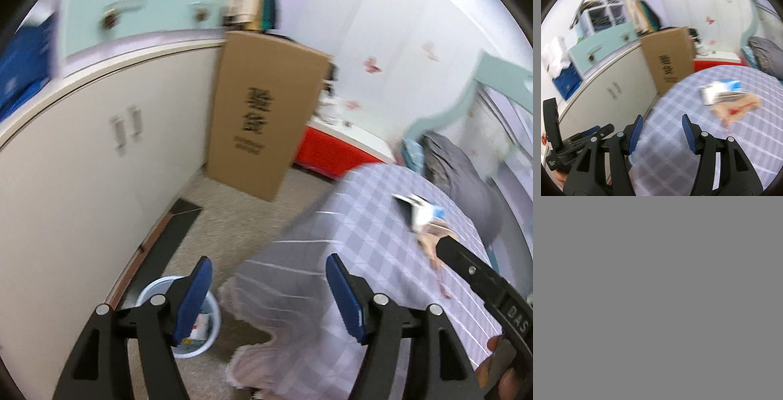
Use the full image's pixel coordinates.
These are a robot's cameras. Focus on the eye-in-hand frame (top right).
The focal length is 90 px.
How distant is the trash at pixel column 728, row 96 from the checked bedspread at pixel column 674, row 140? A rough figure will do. Around 16 centimetres.
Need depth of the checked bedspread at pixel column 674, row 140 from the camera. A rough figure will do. The checked bedspread at pixel column 674, row 140 sits about 17 centimetres away.
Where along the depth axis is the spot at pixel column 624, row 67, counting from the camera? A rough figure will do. 75 centimetres.
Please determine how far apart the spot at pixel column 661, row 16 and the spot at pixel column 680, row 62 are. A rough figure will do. That's roughly 90 centimetres.
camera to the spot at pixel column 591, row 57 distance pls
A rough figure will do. Depth: 52 centimetres.
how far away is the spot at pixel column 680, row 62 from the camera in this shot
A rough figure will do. Close to 85 centimetres.
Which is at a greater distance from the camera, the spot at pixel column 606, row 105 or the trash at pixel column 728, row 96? The spot at pixel column 606, row 105.
